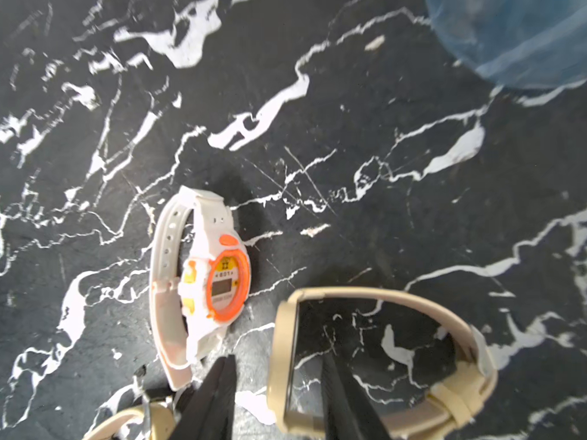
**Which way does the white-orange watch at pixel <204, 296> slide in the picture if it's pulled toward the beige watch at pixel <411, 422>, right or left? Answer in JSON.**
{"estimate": "right"}

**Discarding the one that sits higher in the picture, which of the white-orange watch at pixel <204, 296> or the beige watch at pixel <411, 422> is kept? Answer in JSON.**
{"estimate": "the beige watch"}

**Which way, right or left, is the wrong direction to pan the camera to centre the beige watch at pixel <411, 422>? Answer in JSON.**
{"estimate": "left"}

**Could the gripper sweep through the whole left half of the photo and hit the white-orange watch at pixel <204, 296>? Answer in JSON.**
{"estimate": "yes"}

